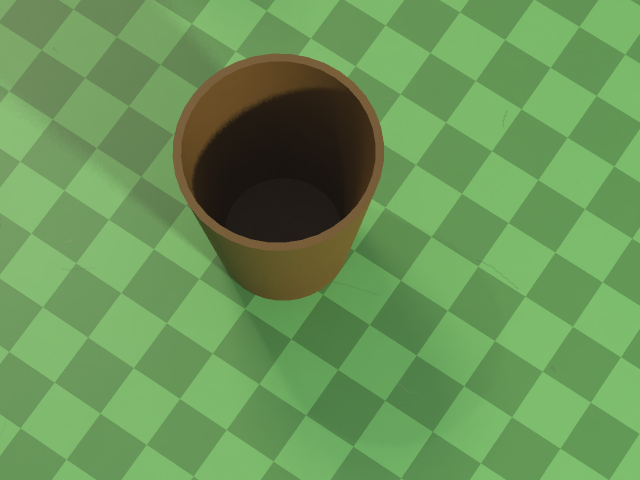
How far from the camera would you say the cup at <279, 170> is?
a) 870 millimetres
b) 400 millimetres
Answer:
a
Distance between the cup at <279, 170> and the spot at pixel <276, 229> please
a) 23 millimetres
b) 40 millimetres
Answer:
a
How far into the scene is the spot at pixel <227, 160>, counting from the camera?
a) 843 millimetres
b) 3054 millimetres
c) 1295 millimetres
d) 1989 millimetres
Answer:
a
